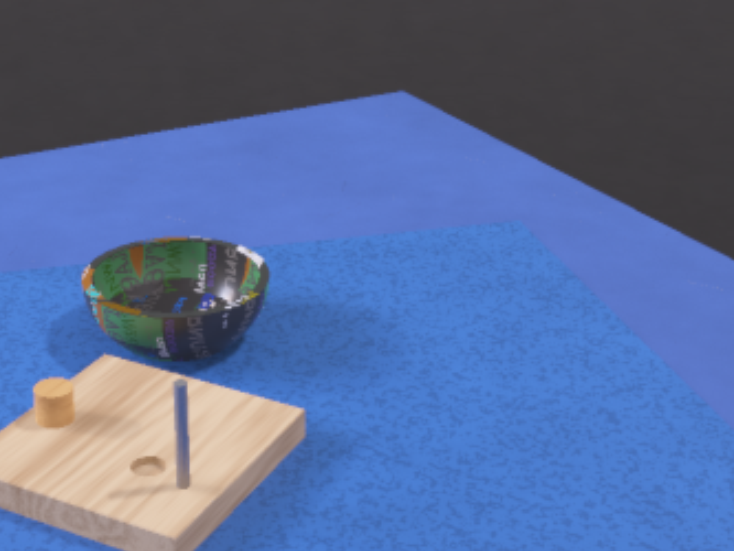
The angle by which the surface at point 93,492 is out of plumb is 90 deg.
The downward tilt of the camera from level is 25 deg.
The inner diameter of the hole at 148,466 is 0.012 metres.
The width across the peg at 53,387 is 0.014 metres.
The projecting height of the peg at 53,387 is 0.013 metres.
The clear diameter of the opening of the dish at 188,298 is 0.069 metres.
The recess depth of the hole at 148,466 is 0.003 metres.
